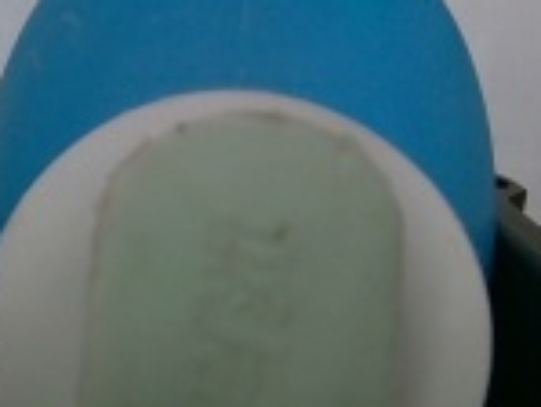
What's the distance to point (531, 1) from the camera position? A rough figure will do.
16 inches
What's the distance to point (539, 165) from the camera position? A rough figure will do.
16 inches
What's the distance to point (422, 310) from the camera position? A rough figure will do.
3 inches
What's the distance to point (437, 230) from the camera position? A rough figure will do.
3 inches
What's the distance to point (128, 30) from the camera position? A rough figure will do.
3 inches
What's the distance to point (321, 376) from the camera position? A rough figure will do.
3 inches
